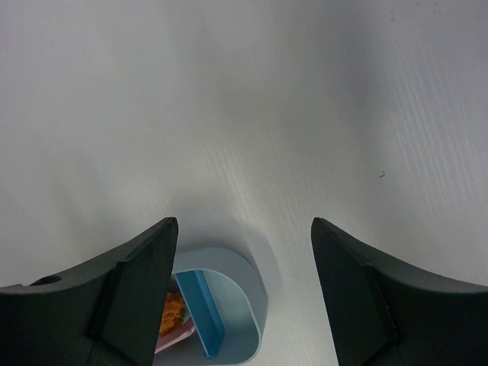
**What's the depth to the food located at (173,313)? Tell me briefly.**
Roughly 0.282 metres.

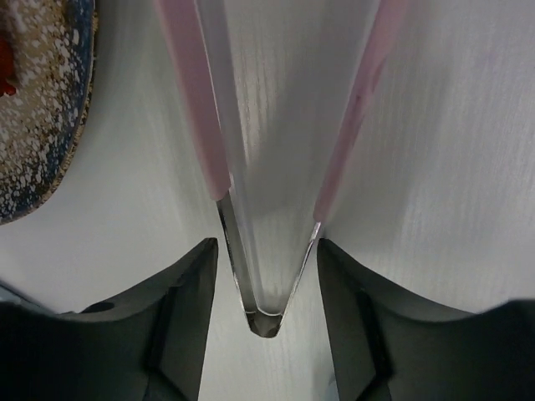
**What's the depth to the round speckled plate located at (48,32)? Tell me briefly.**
Roughly 0.120 metres.

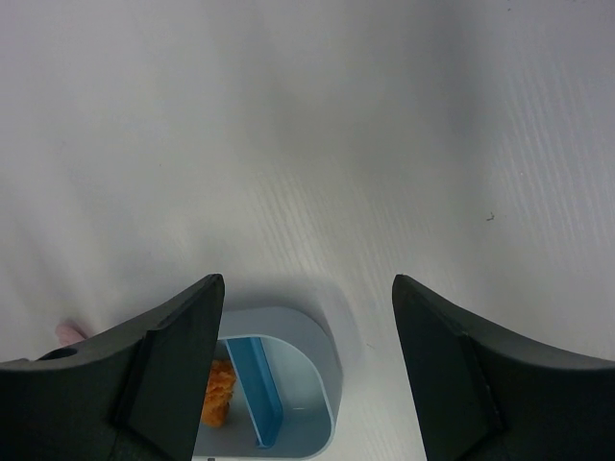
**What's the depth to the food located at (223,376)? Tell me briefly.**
Roughly 0.273 metres.

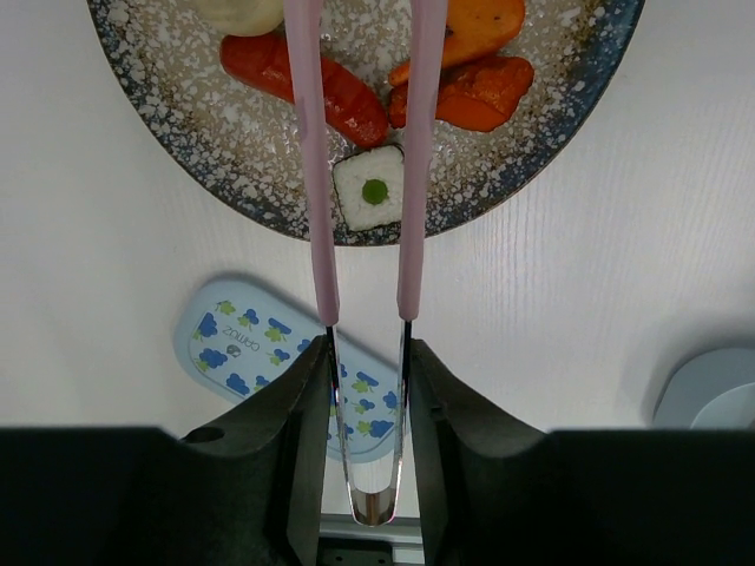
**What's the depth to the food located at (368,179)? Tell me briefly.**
Roughly 0.247 metres.

